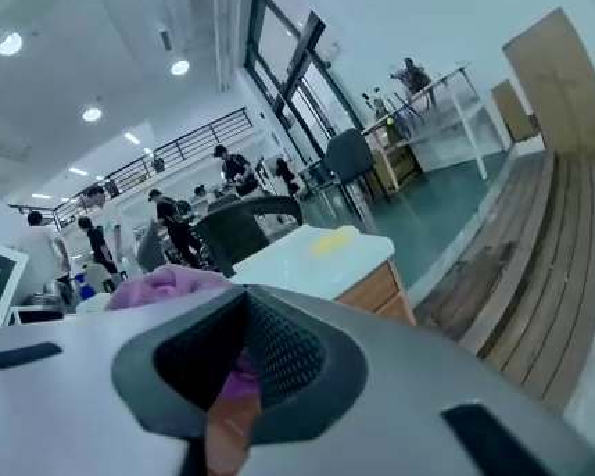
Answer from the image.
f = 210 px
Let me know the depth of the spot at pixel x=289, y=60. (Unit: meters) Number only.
3.325
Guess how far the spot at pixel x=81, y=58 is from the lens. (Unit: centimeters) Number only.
159.6
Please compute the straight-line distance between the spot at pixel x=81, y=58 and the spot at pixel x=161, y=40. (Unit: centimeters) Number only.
178.5
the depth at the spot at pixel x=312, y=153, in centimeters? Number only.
484.3
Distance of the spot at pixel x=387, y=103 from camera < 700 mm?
Nope.
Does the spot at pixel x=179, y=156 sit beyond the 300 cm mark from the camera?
Yep.
